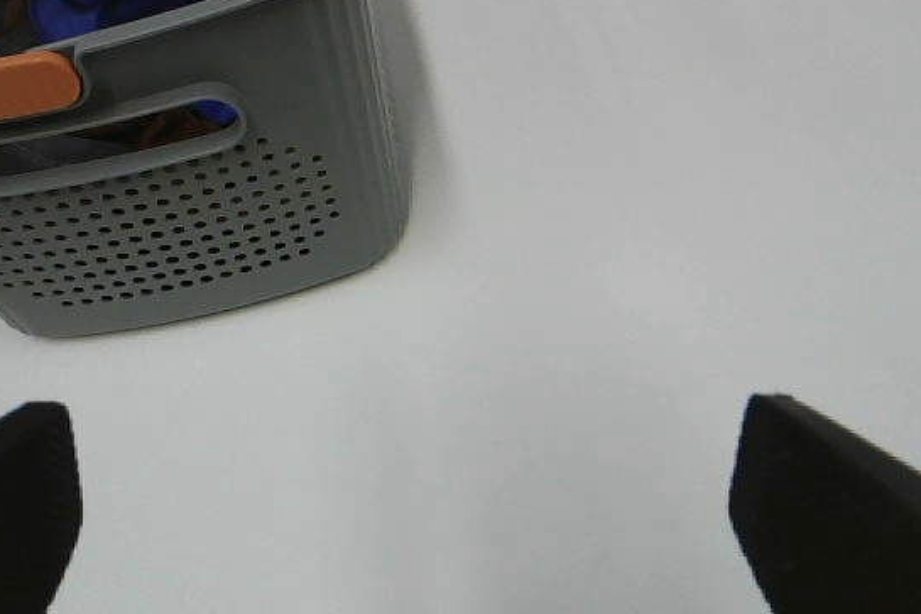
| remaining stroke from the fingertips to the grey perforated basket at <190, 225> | 0.264 m |
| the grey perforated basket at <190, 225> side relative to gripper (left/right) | left |
